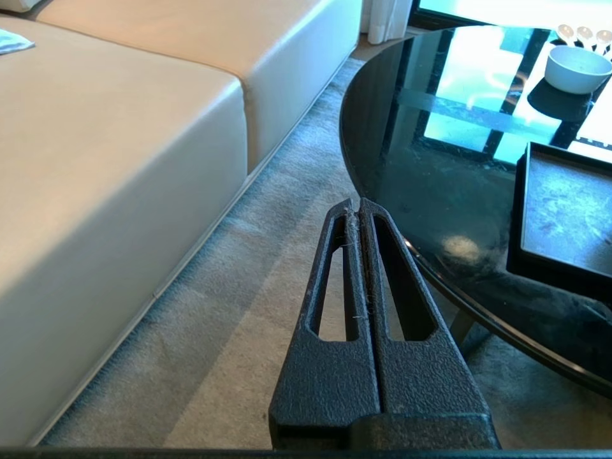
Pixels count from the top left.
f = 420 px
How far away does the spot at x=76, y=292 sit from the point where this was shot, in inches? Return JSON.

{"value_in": 22.5}

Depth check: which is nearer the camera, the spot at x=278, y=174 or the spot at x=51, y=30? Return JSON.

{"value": "spot at x=51, y=30"}

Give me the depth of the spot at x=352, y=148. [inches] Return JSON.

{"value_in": 24.9}

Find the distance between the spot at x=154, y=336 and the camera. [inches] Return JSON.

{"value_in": 34.7}

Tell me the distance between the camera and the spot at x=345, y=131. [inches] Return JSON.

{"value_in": 26.0}

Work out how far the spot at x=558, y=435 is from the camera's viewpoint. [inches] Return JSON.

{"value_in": 30.2}

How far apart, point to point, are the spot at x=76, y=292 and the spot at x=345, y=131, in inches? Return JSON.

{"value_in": 17.9}

